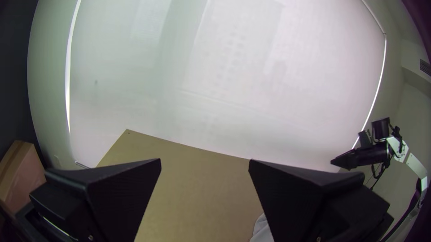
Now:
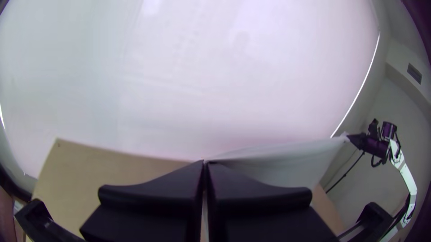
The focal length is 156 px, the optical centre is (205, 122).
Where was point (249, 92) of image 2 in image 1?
[264, 102]
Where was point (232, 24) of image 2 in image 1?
[247, 57]
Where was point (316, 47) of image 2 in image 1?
[312, 64]
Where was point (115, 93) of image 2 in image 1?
[175, 99]
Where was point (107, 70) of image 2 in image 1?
[171, 83]
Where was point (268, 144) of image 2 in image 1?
[284, 146]
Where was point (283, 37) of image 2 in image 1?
[283, 61]
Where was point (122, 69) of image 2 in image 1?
[181, 83]
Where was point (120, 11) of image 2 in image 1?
[180, 49]
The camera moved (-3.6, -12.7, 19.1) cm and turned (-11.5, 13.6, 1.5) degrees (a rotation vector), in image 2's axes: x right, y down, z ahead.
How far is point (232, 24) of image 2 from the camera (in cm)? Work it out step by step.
Same point in image 1: (247, 57)
Lens distortion: too large to triangulate
Depth by eye ≈ 29.6 cm
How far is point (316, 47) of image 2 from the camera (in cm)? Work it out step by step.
Same point in image 1: (312, 64)
Lens distortion: too large to triangulate
Depth by eye ≈ 37.5 cm
